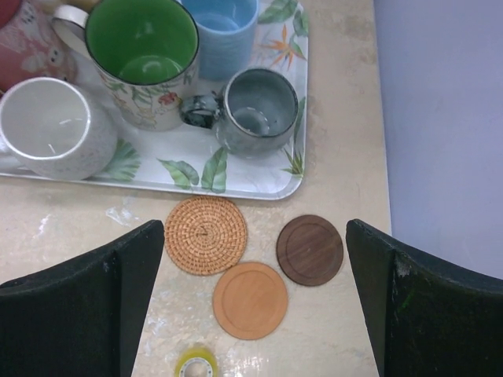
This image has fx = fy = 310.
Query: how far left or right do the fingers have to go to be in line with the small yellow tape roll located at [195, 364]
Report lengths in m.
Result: Just about 0.07 m to the left.
